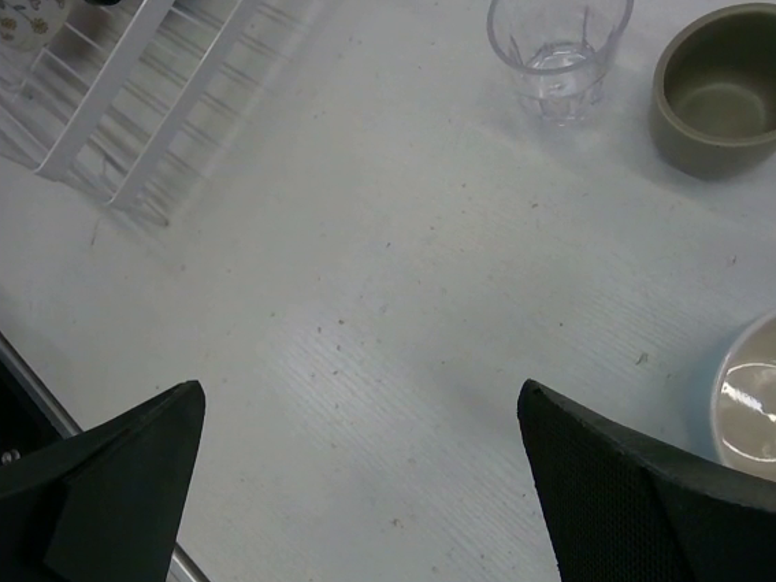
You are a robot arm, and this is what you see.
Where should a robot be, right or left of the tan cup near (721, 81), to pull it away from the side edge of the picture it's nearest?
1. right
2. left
2. left

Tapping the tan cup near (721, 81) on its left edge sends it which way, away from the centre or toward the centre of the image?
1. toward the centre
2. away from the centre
2. away from the centre

